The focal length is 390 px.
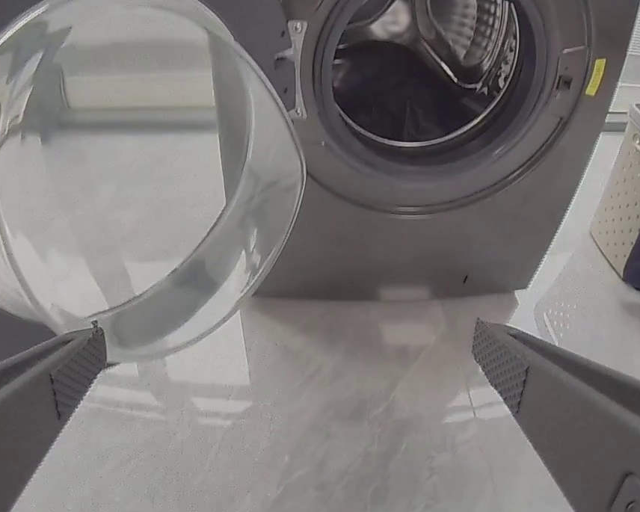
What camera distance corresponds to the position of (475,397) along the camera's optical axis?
0.66 meters

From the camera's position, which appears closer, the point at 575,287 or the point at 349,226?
the point at 349,226

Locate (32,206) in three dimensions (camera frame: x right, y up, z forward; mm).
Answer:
(-199, 23, 230)

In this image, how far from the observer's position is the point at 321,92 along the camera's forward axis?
1.516 ft

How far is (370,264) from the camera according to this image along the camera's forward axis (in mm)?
694

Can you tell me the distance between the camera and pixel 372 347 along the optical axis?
0.72m

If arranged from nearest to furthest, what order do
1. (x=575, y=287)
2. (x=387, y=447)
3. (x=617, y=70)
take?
1. (x=617, y=70)
2. (x=387, y=447)
3. (x=575, y=287)

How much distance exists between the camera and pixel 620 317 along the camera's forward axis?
75.8 cm

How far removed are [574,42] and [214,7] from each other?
1.538 feet

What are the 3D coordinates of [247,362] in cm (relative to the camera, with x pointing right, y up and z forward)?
(-12.1, -18.9, 68.6)

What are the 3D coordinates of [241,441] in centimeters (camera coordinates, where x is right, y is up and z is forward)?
(-11.3, -29.0, 59.5)

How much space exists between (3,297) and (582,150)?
0.73 meters

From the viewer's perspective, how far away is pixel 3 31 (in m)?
0.15

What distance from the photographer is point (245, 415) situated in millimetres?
622

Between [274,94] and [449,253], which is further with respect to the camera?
[449,253]

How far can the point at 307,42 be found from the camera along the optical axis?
0.42 meters

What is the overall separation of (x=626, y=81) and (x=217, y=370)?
1.79 metres

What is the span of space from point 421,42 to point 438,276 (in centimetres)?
44.6

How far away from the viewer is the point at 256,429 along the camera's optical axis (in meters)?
0.61

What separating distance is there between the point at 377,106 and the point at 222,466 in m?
0.65

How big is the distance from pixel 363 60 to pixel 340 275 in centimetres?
41.1

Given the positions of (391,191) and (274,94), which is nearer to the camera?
(274,94)

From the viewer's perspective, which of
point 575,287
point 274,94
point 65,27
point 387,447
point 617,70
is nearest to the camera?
point 65,27
